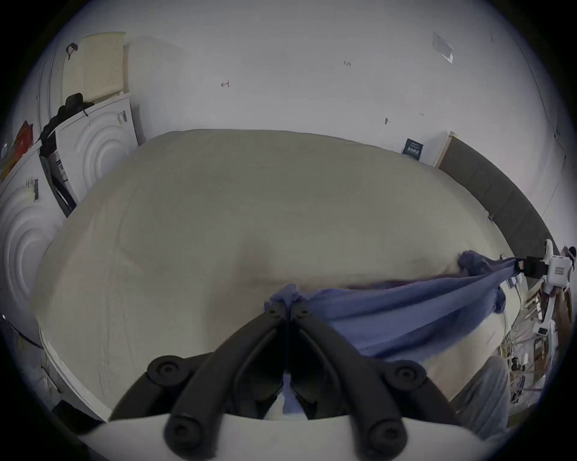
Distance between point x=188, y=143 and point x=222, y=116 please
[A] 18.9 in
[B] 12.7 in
B
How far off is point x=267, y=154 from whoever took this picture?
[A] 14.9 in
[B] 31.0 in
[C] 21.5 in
C
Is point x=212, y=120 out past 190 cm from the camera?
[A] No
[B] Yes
A
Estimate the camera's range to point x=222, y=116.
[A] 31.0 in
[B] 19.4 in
A
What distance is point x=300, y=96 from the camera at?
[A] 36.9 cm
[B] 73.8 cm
B
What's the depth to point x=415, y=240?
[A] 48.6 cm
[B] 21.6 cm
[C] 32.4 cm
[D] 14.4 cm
C
